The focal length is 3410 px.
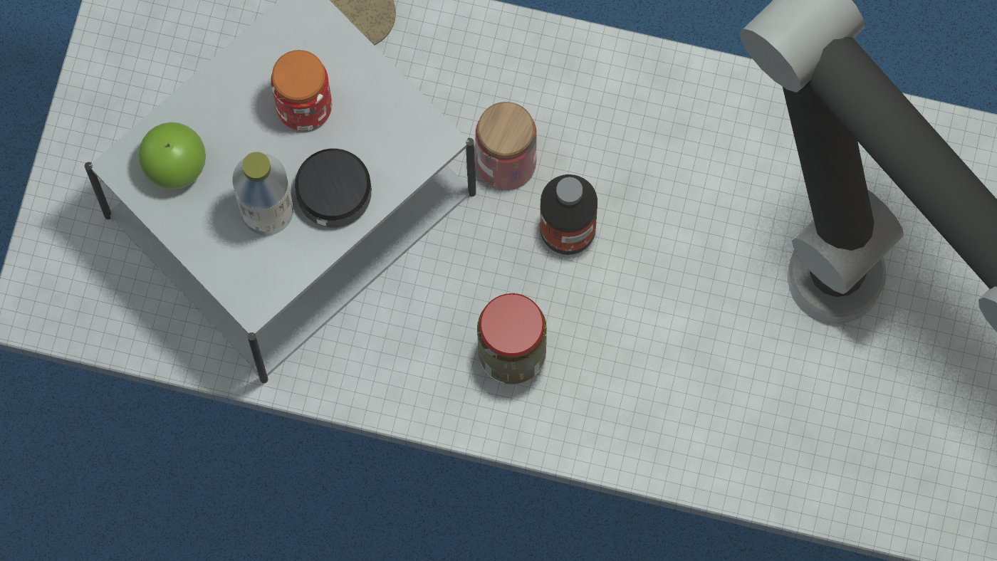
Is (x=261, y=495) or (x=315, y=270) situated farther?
(x=261, y=495)

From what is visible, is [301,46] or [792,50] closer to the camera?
[792,50]

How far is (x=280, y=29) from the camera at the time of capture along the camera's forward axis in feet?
12.84

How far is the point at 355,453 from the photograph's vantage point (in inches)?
188.66

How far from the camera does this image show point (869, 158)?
13.336 ft

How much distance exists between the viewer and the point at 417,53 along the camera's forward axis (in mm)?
4106

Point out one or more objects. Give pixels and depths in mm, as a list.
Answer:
- jar (301,90): 3777 mm

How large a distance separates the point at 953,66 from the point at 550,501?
2.859 feet

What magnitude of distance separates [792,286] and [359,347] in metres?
0.51

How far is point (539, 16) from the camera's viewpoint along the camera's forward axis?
411.8cm

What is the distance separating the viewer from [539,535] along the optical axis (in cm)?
475.7

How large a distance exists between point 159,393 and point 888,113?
1667 millimetres

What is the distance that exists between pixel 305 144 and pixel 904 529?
0.82 meters

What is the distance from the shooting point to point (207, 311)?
4.01 meters

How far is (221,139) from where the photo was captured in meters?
3.88

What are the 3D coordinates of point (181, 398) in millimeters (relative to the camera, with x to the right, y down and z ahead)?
(-448, 166, 4816)

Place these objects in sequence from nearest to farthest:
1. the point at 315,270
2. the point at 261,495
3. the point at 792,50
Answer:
the point at 792,50, the point at 315,270, the point at 261,495

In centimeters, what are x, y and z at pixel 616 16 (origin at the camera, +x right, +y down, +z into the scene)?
(17.2, -38.6, 497.2)
